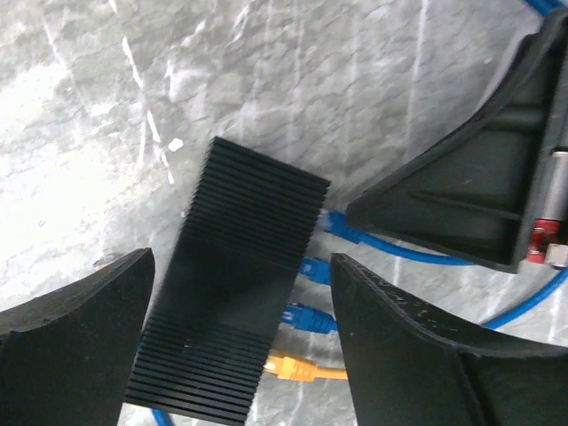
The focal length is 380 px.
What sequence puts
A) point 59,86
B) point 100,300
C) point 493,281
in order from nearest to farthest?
point 100,300 < point 59,86 < point 493,281

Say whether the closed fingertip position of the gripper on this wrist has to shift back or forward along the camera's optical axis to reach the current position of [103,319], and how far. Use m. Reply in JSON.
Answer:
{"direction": "back", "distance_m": 0.052}

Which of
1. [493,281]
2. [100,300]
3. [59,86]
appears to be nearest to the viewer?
[100,300]

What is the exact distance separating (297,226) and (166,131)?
3.49 inches

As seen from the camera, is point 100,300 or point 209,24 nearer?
point 100,300

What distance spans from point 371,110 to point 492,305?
0.156 metres

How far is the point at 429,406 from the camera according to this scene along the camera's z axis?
0.217 ft

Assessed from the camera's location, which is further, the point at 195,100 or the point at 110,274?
the point at 195,100

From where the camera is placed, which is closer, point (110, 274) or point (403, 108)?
point (110, 274)

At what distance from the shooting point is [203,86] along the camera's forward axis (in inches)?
8.25

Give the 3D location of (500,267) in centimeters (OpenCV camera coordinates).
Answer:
(9.2, 2.3, 17.0)

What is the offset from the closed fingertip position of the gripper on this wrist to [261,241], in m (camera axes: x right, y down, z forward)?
(0.005, -0.004, 0.046)

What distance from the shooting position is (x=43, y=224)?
19.5cm

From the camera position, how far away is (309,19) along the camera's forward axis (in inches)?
8.69

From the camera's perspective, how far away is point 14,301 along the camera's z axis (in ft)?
0.638

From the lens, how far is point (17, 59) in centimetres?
18.6

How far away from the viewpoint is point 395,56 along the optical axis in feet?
0.772

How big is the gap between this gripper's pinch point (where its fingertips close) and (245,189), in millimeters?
52

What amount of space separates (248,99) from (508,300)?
0.719ft

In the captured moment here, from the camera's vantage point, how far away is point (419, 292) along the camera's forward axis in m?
0.254

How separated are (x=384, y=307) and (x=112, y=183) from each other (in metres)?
0.165

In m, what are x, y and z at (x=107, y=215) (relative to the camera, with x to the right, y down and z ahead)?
(-0.096, 0.001, 0.203)

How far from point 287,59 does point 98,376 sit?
0.188 metres

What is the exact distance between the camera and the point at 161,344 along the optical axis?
18.5 centimetres

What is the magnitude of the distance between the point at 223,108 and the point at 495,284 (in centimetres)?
21.3

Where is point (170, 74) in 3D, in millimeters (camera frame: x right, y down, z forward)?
(-62, -75, 205)

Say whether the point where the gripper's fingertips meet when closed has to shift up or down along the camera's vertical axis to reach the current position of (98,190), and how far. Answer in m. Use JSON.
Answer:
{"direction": "up", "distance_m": 0.031}
